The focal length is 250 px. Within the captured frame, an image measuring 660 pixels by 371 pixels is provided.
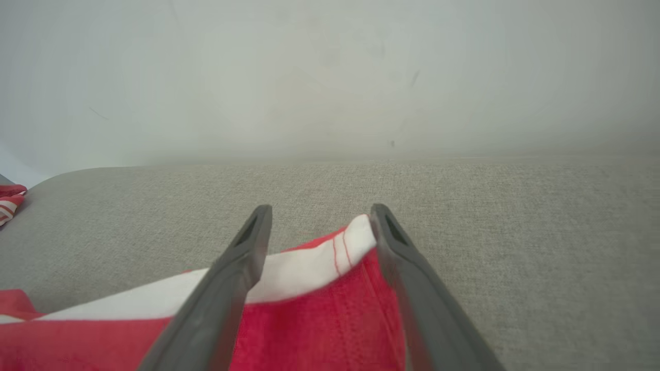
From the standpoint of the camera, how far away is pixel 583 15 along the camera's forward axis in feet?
0.62

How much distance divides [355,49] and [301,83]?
69 millimetres

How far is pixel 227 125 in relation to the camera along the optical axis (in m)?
0.34

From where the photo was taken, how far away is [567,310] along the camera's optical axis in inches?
4.11

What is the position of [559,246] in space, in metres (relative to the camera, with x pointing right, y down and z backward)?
(0.118, 0.032, -0.126)

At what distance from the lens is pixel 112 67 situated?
1.015 ft

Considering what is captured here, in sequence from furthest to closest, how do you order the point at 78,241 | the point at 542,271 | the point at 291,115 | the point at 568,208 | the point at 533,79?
the point at 291,115
the point at 533,79
the point at 78,241
the point at 568,208
the point at 542,271

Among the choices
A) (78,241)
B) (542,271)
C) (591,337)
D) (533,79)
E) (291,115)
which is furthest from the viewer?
(291,115)

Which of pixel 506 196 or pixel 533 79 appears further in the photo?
pixel 533 79

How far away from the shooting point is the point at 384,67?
9.88 inches

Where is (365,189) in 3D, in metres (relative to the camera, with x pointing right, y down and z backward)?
(0.025, 0.004, -0.181)

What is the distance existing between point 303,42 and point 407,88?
11.5cm

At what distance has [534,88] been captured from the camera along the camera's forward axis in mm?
237

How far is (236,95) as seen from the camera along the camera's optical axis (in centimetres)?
30.7

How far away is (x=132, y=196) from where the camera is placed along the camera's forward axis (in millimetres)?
215

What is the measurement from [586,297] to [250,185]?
209mm

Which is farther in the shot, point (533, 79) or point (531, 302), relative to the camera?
point (533, 79)

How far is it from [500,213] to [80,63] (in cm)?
49.1

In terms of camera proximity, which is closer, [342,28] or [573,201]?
[573,201]

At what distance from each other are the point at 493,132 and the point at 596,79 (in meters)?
0.09

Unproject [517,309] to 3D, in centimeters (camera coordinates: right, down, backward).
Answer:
(8.1, 5.5, -10.8)

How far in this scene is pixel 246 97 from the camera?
1.004ft

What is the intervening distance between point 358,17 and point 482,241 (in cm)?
20.9
